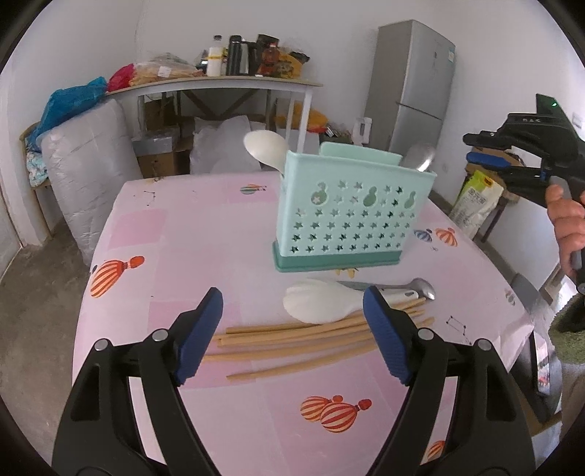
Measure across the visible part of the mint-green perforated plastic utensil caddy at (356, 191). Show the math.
Real size ~ 15.5 cm
Edge pixels: (347, 268), (362, 147)
Size in the image = sqrt((362 - 347)**2 + (268 - 147)**2) = 122 px
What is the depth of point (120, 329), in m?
0.16
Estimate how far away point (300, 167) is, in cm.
19.3
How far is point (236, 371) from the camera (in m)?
0.16
